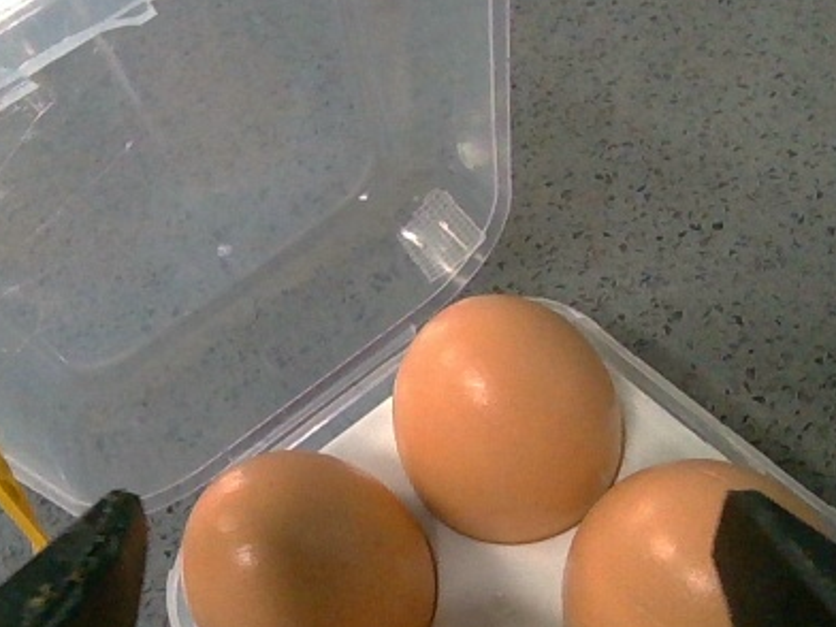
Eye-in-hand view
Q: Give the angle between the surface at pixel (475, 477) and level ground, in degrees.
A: roughly 60°
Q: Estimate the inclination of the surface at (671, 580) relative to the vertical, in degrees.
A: roughly 60°
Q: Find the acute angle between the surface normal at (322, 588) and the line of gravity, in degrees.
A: roughly 42°
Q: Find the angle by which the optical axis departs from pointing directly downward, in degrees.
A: roughly 40°
